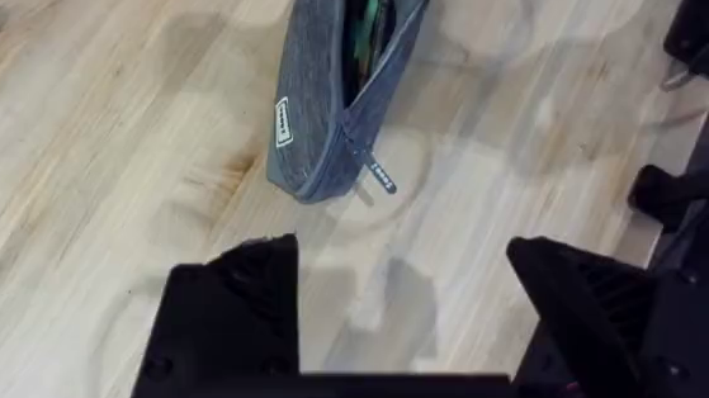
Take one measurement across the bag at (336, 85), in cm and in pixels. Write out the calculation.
Physical span ≈ 9.4 cm
Endpoints: (279, 75), (392, 95)
Span in the image = √((392 − 279)² + (95 − 75)²) = 115 px
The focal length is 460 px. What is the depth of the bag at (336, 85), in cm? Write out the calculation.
Distance from the camera = focal length × physical span / span in the image = 460 × 9.4 / 115 = 37.6 cm
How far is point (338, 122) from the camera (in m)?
0.325
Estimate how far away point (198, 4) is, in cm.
43.1
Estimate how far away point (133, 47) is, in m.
0.418
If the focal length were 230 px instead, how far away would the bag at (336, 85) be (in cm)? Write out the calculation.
Distance from the camera = focal length × physical span / span in the image = 230 × 9.4 / 115 = 18.8 cm
